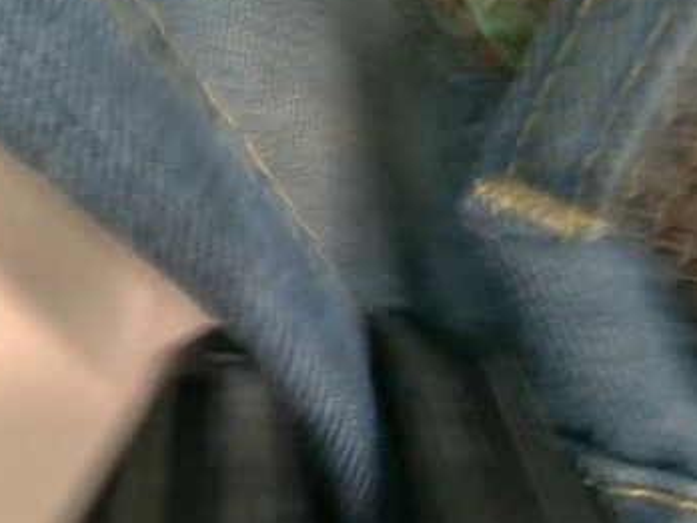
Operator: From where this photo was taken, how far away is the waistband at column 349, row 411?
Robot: 7.3 centimeters
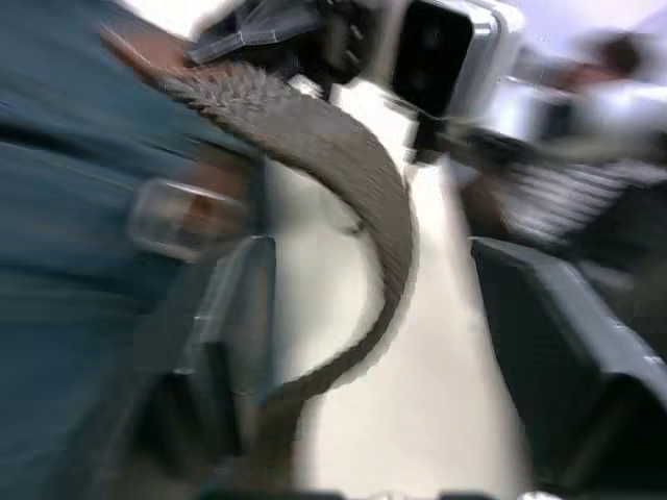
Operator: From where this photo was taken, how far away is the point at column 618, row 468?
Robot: 5.9 centimeters
